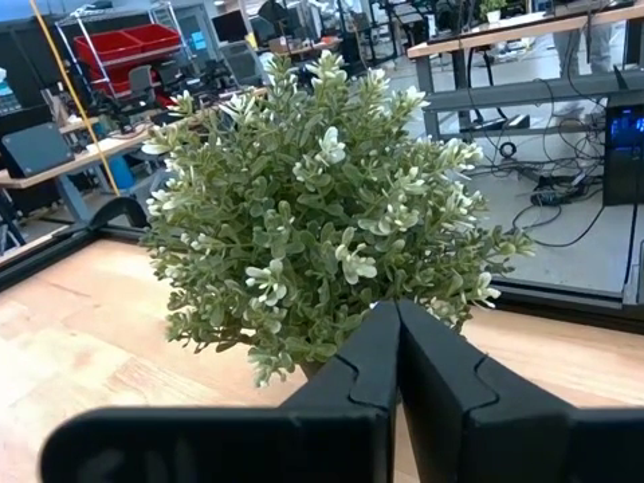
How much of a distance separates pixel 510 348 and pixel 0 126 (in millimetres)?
2316

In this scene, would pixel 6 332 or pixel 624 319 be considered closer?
pixel 624 319

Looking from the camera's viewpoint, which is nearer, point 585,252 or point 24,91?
point 585,252

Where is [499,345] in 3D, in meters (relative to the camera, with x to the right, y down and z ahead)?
(0.131, 0.077, 0.310)

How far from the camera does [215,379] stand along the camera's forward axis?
0.363m

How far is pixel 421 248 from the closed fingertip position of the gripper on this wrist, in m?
0.064

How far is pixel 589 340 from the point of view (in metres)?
0.293

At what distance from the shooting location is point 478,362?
0.069 m

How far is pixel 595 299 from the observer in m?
0.308

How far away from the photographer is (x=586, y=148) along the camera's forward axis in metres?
2.477

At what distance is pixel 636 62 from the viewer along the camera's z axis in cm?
212.5

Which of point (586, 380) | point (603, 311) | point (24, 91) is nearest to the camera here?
point (586, 380)

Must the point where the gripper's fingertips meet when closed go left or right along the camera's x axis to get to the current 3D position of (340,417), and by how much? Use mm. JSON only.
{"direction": "left", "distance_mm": 17}

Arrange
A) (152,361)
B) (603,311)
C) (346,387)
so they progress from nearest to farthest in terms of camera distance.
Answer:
(346,387) < (603,311) < (152,361)

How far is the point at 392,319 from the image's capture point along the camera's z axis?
0.089m

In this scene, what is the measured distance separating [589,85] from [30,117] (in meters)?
2.726

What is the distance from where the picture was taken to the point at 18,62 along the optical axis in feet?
11.618

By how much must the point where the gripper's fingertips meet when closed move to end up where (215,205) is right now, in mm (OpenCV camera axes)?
(-58, -33, 59)

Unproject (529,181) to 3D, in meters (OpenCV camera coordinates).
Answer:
(1.181, -0.340, 2.387)

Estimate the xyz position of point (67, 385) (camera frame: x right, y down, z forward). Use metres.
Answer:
(-0.227, 0.129, 0.400)

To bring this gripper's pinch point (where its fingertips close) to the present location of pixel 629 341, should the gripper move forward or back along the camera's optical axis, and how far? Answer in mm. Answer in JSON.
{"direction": "forward", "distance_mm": 176}

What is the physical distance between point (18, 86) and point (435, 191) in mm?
4331

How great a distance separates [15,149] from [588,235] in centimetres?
254.5

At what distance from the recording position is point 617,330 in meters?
0.295

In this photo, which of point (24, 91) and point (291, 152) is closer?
point (291, 152)

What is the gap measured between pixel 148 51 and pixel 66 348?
309.4 centimetres

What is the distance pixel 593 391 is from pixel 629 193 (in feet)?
6.950
